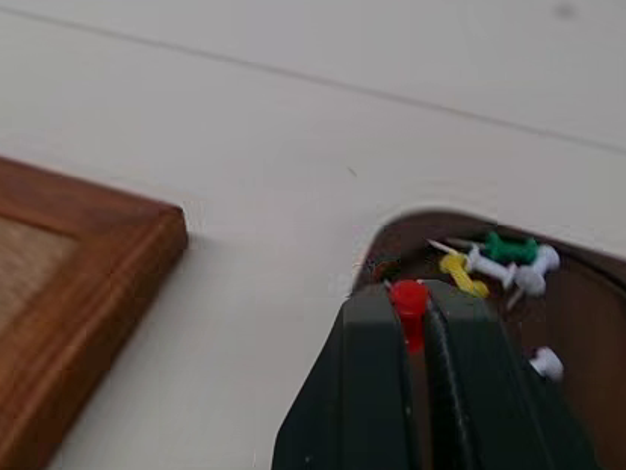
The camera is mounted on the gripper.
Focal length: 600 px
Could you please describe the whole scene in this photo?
A dark gripper reaches over a dark brown, rounded-corner surface or tray where several colourful pushpins lie. The tray rests on a pale, whitish surface with a thin line running across it. At the left is the corner of a wooden frame with a lighter tan panel inside.
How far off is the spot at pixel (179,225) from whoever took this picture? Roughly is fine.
Approximately 16 cm.
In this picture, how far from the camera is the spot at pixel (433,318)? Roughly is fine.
It's about 8 cm away.
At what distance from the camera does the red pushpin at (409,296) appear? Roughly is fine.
I'd estimate 9 cm.
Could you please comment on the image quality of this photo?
The photo is rather soft and slightly blurry, with muted lighting.
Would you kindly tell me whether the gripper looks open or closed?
The gripper looks nearly closed, with its fingers around a small red object.
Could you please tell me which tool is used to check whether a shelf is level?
A spirit level.
